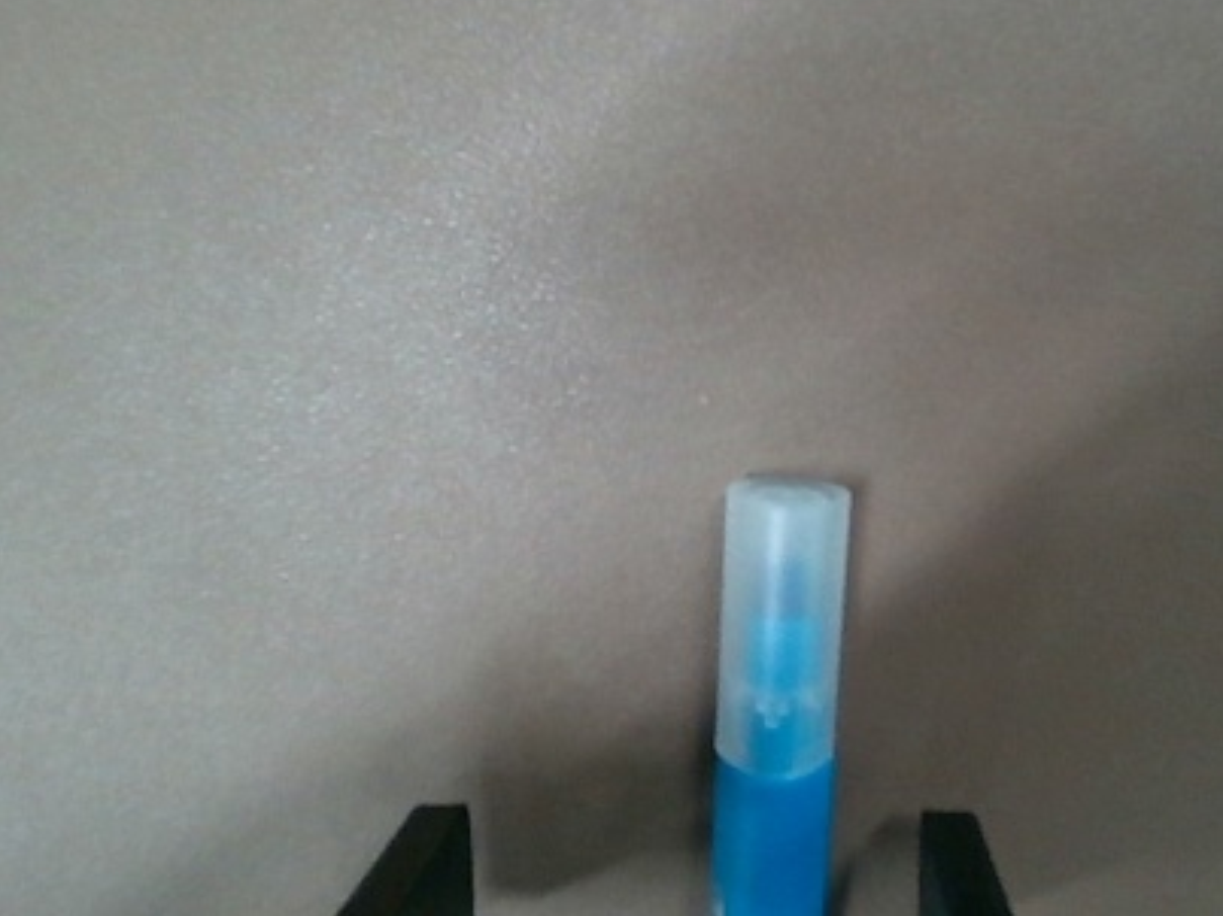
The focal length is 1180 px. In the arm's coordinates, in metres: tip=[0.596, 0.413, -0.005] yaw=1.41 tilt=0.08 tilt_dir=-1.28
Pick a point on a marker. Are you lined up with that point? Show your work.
Marker: pixel (784, 574)
Spot straight below the gripper: (704, 868)
Error right in the picture ~ 0.012 m
Error up in the picture ~ 0.045 m
Picture right, in the arm's axes = (cos(yaw), sin(yaw)) = (cos(1.41), sin(1.41)) = (0.160, 0.987)
Picture up, in the arm's axes = (-sin(yaw), cos(yaw)) = (-0.987, 0.160)
Move = error right * picture right + error up * picture up = 0.012 * (0.160, 0.987) + 0.045 * (-0.987, 0.160) = (-0.042, 0.019) m
Target = tip + move = (0.596, 0.413) + (-0.042, 0.019) = (0.554, 0.432) m
Length of the move = sqrt((-0.042)**2 + 0.019**2) = 0.046 m
Lined up (within 0.02 m)? 0.046 >= 0.02, so no
